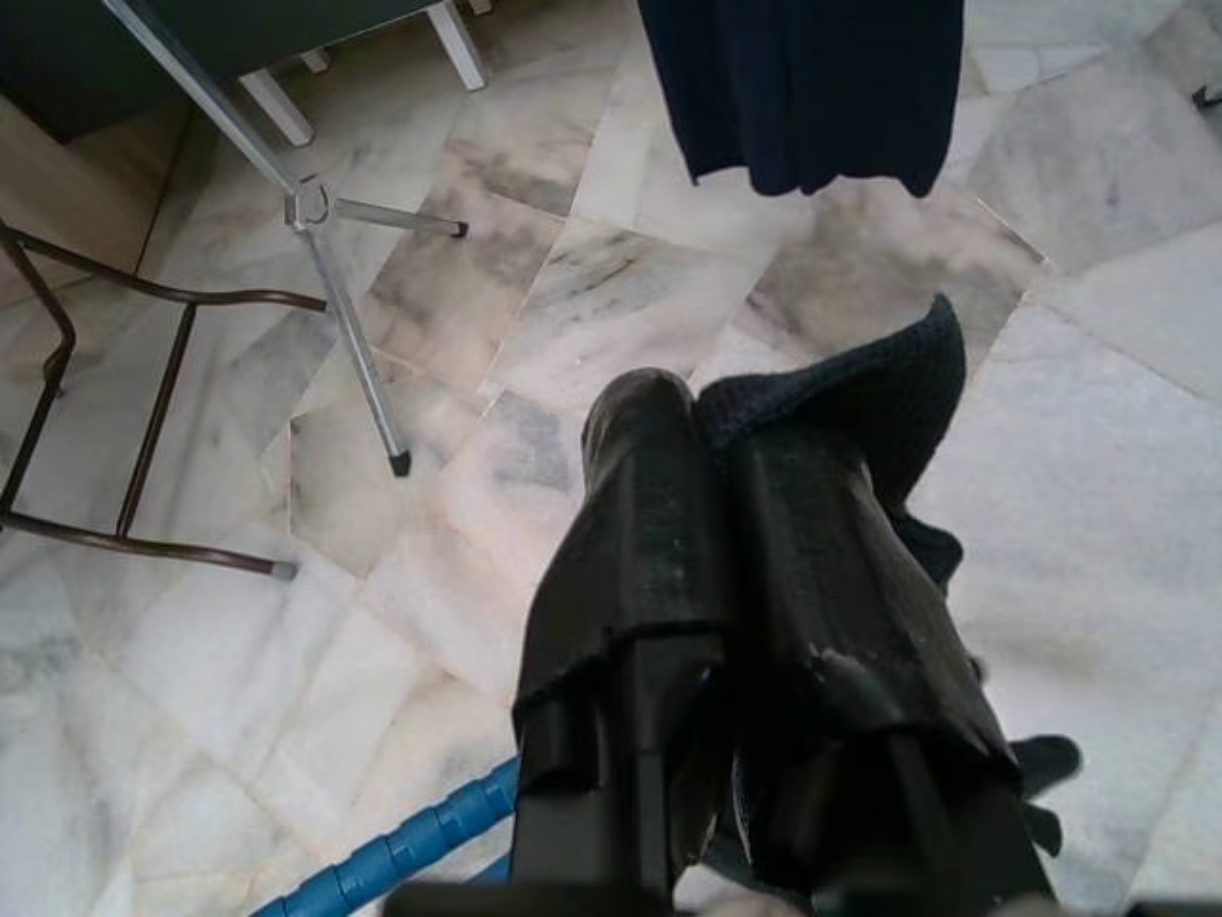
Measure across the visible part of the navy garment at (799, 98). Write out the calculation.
Actual span: about 27.8 cm
Edges: (667, 98), (955, 98)
Span in the image = 955 - 667 = 288 px
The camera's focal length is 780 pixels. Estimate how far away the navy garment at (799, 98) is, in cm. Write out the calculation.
Distance from the camera = focal length * actual span / span in the image = 780 * 27.8 / 288 = 75.3 cm
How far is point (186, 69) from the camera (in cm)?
80.0
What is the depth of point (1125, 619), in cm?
73.4
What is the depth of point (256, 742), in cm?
96.1
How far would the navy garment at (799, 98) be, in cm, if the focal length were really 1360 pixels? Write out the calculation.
Distance from the camera = focal length * actual span / span in the image = 1360 * 27.8 / 288 = 131.3 cm
